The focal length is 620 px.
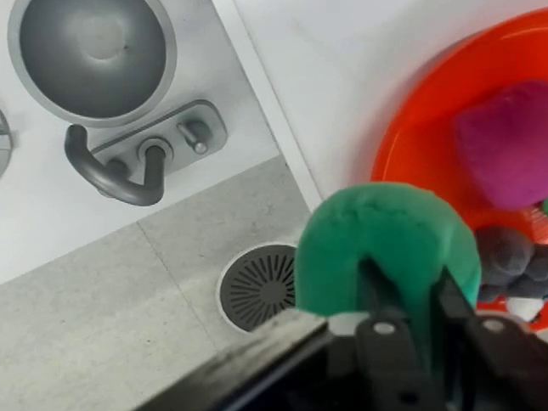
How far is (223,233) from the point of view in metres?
1.239

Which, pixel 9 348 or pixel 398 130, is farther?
pixel 9 348

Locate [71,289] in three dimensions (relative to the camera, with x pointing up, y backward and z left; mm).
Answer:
(-171, -1264, 406)

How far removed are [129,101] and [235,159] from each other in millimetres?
129

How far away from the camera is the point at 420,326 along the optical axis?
0.150 metres

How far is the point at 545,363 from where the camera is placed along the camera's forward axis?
10.7 centimetres

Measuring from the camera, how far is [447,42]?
1.000 feet

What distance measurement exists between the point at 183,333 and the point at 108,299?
17.5 centimetres

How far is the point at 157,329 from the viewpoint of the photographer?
52.23 inches

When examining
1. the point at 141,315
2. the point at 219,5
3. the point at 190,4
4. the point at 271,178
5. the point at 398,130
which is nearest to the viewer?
the point at 219,5

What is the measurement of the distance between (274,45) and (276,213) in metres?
0.950

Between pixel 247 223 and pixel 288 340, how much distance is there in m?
1.120

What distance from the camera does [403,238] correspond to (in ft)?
0.543

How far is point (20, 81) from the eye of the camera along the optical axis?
0.649 m

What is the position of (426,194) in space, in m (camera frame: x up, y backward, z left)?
(0.003, -0.182, -0.045)

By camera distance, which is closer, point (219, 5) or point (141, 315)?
point (219, 5)

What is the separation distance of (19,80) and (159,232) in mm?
606

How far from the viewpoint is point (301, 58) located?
294 mm

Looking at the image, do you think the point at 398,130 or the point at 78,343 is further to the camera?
the point at 78,343

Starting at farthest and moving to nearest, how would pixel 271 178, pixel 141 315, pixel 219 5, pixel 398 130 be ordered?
pixel 141 315
pixel 271 178
pixel 398 130
pixel 219 5

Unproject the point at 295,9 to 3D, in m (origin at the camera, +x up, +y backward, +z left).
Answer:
(0.088, -0.285, -0.010)

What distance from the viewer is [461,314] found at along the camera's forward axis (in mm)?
133

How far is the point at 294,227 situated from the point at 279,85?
0.954 m
